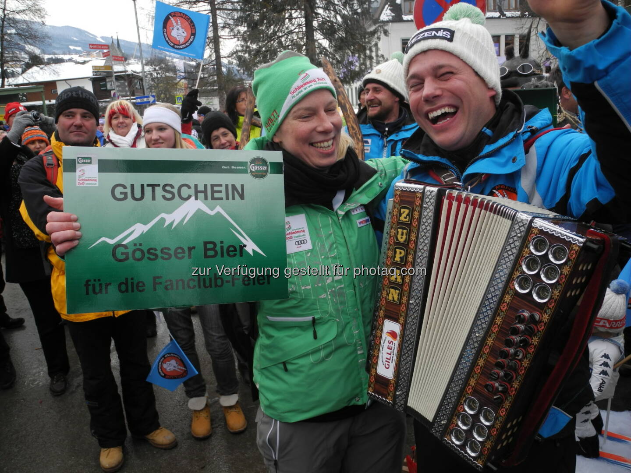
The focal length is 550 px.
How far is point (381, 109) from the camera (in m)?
2.94
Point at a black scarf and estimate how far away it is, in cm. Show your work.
Position in the image: (317, 179)
Edge pixels: (284, 178), (357, 179)
Span in the image = √((357 − 284)² + (179 − 178)²) = 73 px
True span ≈ 20.7 cm
Depth = focal length × true span / span in the image = 550 × 20.7 / 73 = 156.0 cm
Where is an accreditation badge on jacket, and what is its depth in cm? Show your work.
Position in the image: (297, 234)
Edge pixels: (295, 215), (298, 251)
Span in the image = √((298 − 295)² + (251 − 215)²) = 36 px
True span ≈ 10.3 cm
Depth = focal length × true span / span in the image = 550 × 10.3 / 36 = 157.4 cm
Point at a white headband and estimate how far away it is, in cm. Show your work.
Position in the image: (162, 117)
Edge pixels: (144, 113), (181, 122)
Span in the image = √((181 − 144)² + (122 − 113)²) = 38 px
True span ≈ 18.7 cm
Depth = focal length × true span / span in the image = 550 × 18.7 / 38 = 270.7 cm
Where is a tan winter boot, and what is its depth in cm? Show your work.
Position in the image: (201, 424)
Edge pixels: (199, 439), (203, 407)
Span in the image = √((203 − 199)² + (439 − 407)²) = 32 px
True span ≈ 15.0 cm
Depth = focal length × true span / span in the image = 550 × 15.0 / 32 = 257.8 cm
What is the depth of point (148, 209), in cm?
145.4
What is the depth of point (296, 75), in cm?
158.1
